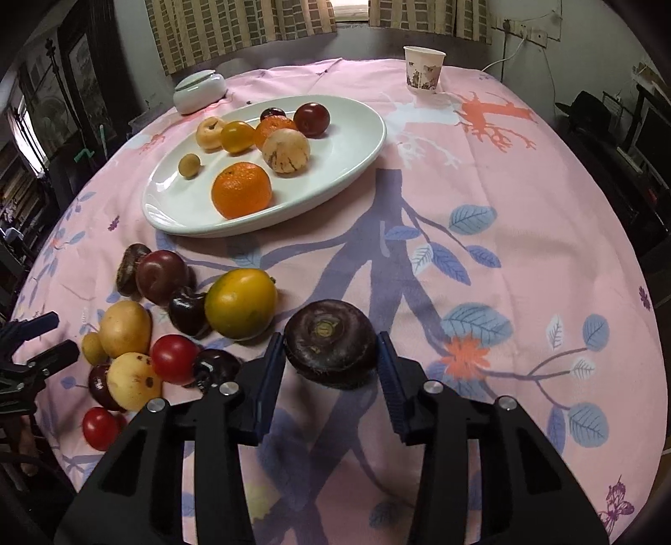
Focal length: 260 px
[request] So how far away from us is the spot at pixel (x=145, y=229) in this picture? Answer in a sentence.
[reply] The distance between the lens and the spot at pixel (x=145, y=229) is 8.5 inches.
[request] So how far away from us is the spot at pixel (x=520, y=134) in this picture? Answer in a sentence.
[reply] The distance between the lens and the spot at pixel (x=520, y=134) is 9.1 inches.
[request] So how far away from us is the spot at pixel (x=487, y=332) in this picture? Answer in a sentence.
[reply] The distance between the lens and the spot at pixel (x=487, y=332) is 4.8 inches.
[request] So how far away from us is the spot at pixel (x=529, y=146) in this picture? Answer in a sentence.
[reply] The distance between the lens and the spot at pixel (x=529, y=146) is 8.5 inches.
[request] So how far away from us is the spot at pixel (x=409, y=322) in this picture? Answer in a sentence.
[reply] The distance between the lens and the spot at pixel (x=409, y=322) is 5.3 inches.
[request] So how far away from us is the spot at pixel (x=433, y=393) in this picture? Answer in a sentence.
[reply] The distance between the lens and the spot at pixel (x=433, y=393) is 2.8 inches.
